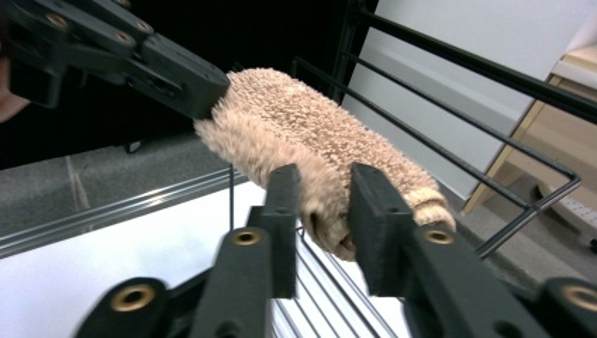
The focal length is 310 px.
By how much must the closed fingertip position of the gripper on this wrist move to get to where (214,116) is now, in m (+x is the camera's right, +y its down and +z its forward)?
(-0.051, -0.033, 0.042)

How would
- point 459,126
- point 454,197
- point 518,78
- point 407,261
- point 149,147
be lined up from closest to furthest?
point 407,261
point 518,78
point 459,126
point 454,197
point 149,147

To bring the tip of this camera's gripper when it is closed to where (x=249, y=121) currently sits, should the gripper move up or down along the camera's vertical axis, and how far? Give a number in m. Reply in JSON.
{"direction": "up", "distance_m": 0.029}

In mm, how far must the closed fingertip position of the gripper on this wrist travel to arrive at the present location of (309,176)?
21

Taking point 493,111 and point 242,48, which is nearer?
point 493,111

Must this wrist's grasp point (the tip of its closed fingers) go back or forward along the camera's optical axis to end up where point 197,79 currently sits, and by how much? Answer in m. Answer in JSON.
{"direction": "forward", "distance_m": 0.030}

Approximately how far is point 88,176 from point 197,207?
1185mm

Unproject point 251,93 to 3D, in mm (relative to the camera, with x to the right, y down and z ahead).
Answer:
(-25, -40, 162)

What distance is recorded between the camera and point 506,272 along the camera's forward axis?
46.75 inches

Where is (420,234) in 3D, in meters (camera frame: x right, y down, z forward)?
(0.026, 0.014, 0.066)

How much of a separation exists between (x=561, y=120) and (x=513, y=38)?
326 millimetres

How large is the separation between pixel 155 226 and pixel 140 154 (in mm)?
1241

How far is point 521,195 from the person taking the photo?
155.4cm

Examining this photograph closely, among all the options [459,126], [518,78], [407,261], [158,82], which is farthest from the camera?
[459,126]

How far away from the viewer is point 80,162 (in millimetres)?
1403

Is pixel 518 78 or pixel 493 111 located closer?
pixel 518 78

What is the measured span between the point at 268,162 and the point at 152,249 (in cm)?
32.0

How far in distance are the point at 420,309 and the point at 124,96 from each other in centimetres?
145.4

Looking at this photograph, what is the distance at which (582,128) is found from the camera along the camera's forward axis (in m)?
1.007

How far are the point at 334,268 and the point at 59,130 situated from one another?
131.1 cm

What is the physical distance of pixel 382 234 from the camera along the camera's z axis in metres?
0.073

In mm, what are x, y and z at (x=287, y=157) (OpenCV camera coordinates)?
(-4, -5, 140)

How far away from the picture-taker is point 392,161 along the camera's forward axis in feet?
0.369

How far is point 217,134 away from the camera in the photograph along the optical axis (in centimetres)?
15.4

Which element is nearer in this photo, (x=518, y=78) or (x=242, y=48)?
(x=518, y=78)

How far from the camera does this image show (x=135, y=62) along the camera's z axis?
133mm

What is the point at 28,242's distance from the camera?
1085 millimetres
